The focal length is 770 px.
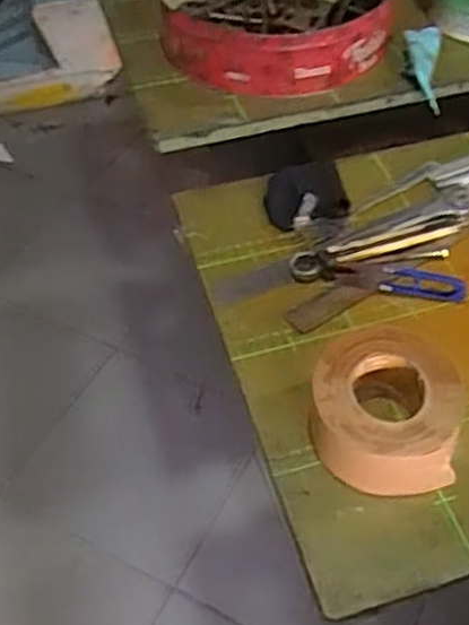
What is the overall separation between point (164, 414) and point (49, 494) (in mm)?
279

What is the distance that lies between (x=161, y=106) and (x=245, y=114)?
97 mm

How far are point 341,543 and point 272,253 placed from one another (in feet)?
0.844

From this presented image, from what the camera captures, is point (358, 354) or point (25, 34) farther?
point (25, 34)

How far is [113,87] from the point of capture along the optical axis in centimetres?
231.2

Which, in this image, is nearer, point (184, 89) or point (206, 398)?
point (184, 89)

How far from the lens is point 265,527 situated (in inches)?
56.87

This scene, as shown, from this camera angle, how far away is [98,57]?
2211 mm

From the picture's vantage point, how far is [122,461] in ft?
5.351

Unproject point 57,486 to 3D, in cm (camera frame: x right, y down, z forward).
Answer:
(-35.8, 35.0, 160.5)

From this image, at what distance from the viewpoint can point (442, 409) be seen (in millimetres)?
490

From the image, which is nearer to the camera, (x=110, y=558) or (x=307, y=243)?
(x=307, y=243)

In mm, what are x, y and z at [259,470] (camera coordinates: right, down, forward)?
(49, 307, 1530)

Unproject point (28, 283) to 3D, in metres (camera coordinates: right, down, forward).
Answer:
(-0.504, -0.074, 1.914)

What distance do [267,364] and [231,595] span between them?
3.009 feet

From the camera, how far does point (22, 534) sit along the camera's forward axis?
1.550 meters

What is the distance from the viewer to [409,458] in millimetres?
476

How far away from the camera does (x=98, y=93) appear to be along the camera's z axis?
92.45 inches

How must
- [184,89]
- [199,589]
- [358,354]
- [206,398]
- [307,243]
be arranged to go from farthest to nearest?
1. [206,398]
2. [199,589]
3. [184,89]
4. [307,243]
5. [358,354]

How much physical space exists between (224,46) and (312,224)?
0.773 ft

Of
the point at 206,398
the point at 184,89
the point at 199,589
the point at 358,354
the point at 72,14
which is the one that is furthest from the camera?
the point at 72,14

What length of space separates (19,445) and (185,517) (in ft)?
1.379

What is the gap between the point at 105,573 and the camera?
147.9cm
